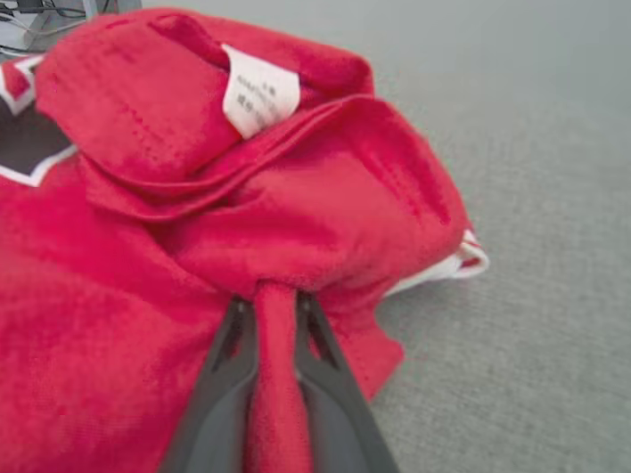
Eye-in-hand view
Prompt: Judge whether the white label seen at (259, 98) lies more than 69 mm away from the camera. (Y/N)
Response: Y.

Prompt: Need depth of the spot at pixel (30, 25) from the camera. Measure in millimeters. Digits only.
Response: 1122

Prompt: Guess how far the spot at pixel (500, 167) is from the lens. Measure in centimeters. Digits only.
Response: 20.2

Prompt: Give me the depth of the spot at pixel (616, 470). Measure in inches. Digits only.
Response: 4.3

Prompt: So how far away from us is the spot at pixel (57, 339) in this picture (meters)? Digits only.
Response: 0.100

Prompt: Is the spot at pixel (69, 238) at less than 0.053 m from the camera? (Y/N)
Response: N.

